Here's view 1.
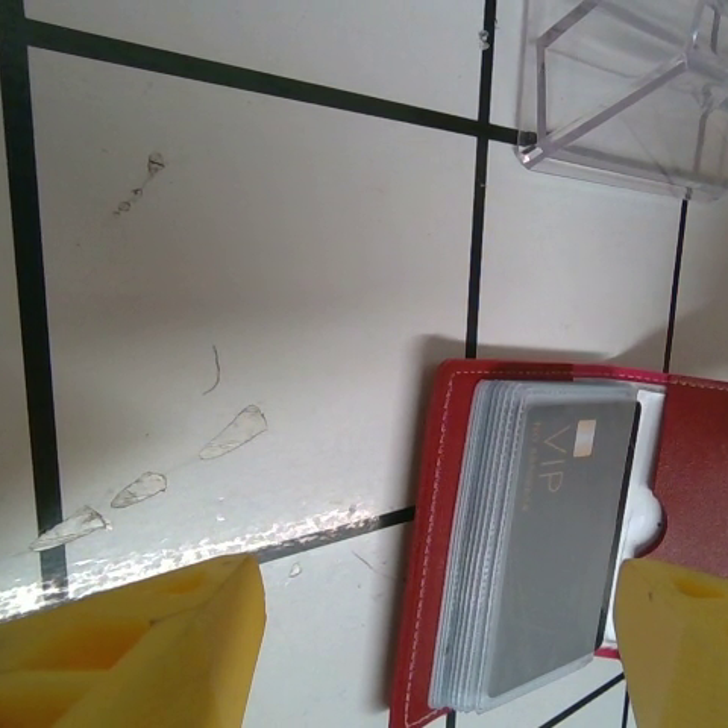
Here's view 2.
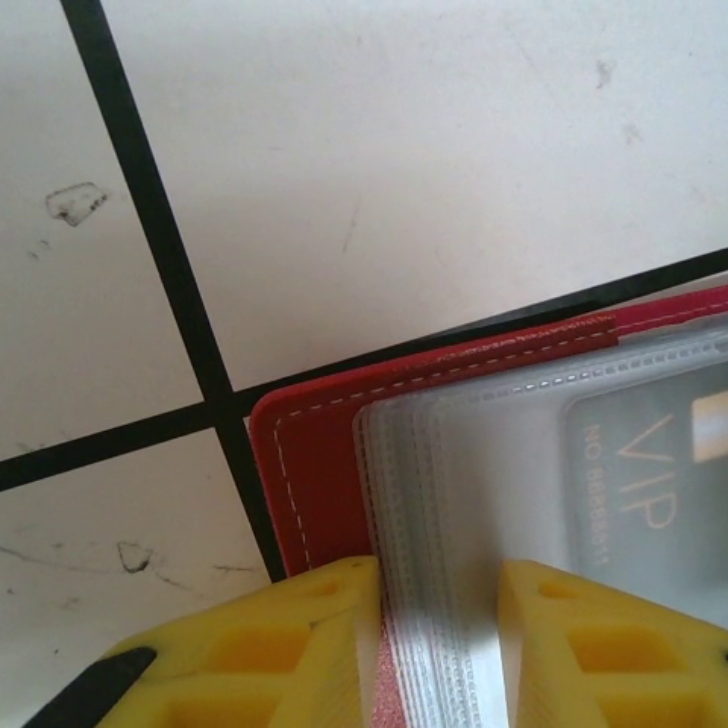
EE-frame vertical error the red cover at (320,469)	2.2cm up
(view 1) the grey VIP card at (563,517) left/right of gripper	Right
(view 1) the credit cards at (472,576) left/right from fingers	0.9cm right
